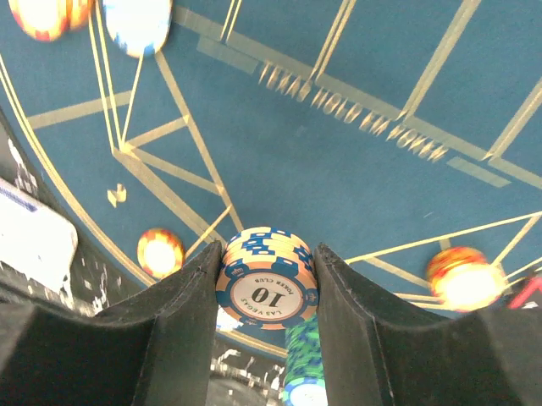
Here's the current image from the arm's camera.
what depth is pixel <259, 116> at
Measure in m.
0.23m

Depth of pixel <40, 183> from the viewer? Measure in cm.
28cm

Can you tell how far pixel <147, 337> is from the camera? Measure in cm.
6cm

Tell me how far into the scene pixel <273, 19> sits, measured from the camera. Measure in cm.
20cm

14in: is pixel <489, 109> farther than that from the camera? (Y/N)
N

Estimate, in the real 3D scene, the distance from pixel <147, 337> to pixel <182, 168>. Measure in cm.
20cm

